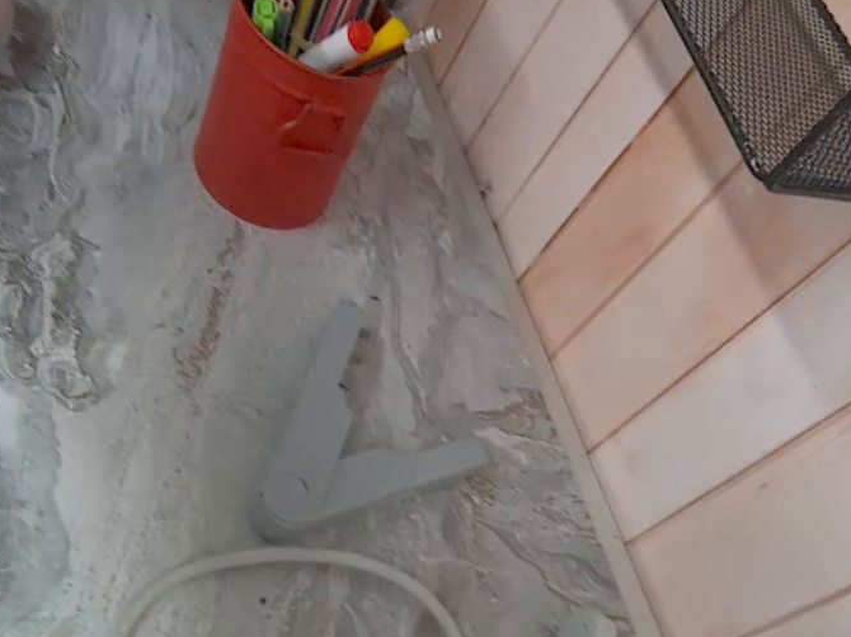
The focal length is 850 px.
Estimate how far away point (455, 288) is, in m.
0.569
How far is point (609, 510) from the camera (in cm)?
53.3
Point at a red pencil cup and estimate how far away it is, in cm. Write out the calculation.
Pixel: (285, 118)
Endpoints: (210, 93), (348, 159)
Apparent size = √((348 − 210)² + (159 − 93)²) = 153 px
Physical size ≈ 8.5 cm
Depth = focal length × physical size ÷ apparent size = 850 × 8.5 ÷ 153 = 47.2 cm
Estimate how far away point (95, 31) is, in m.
0.549
